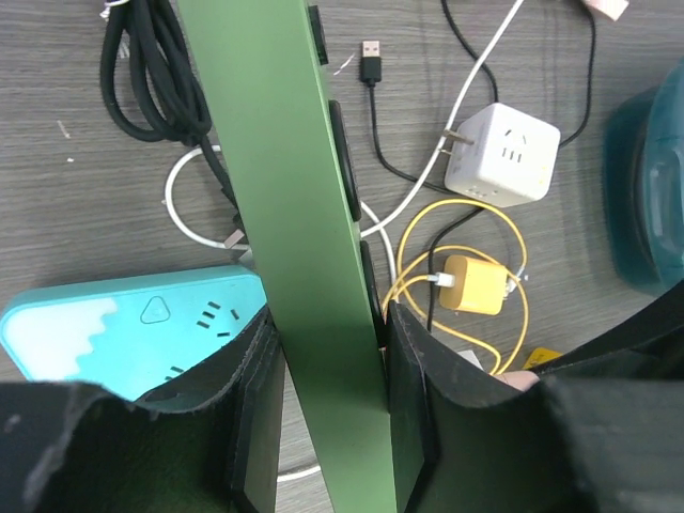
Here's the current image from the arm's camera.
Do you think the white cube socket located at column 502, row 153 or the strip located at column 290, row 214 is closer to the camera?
the strip
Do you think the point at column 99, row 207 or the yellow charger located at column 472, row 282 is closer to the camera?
the point at column 99, row 207
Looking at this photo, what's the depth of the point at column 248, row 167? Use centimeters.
approximately 11.2 centimeters
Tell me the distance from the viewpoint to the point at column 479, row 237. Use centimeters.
approximately 35.6 centimeters
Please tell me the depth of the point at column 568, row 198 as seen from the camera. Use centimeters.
approximately 39.3 centimeters
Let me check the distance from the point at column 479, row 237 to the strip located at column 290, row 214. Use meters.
approximately 0.274 meters
